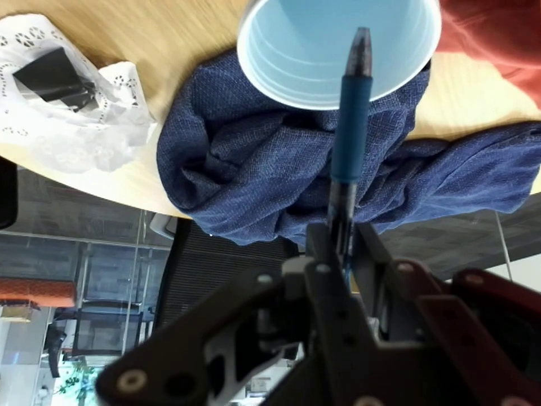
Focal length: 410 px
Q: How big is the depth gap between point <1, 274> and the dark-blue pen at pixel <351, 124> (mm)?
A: Something like 3048 mm.
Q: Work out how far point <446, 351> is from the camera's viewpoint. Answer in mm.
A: Looks like 86 mm.
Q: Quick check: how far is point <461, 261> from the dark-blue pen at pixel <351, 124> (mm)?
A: Estimated: 4292 mm.
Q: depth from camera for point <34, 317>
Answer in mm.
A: It's roughly 4180 mm from the lens.
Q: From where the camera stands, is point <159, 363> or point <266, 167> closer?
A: Going with point <159, 363>.
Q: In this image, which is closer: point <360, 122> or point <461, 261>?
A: Point <360, 122>.
